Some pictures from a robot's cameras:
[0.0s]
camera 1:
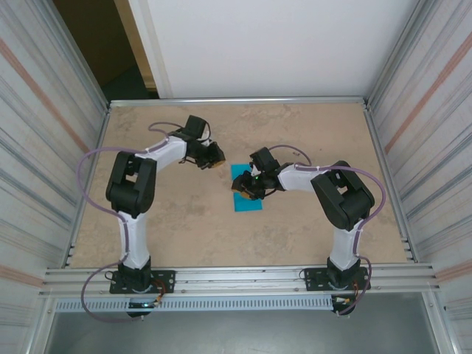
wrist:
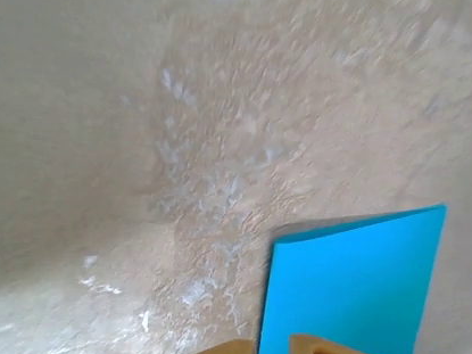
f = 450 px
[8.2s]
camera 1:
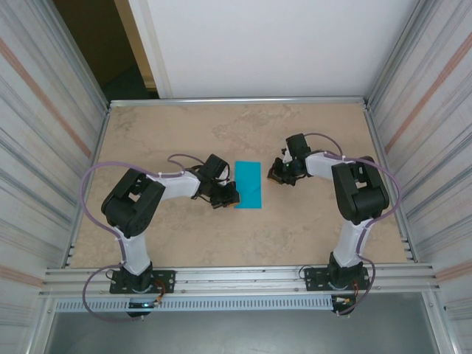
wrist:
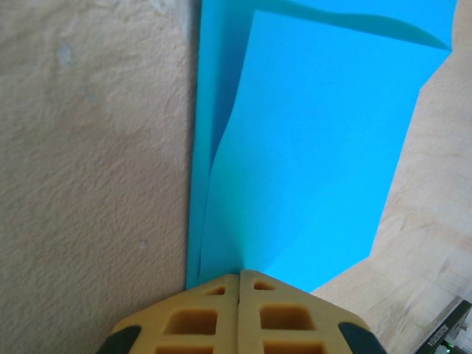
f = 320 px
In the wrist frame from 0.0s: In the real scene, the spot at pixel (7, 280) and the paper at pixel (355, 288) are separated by 120 mm, point to point.
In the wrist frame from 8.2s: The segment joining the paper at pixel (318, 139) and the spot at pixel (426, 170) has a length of 94 mm.
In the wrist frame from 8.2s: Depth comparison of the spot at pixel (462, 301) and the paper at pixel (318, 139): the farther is the spot at pixel (462, 301).
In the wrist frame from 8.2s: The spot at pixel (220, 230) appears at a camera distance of 80 mm.
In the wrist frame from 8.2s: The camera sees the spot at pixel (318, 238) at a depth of 115 mm.
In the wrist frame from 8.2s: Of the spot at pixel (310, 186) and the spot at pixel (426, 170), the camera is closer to the spot at pixel (310, 186).
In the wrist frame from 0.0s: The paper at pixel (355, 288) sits 168 mm from the camera.
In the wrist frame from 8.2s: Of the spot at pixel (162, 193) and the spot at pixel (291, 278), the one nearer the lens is the spot at pixel (162, 193).
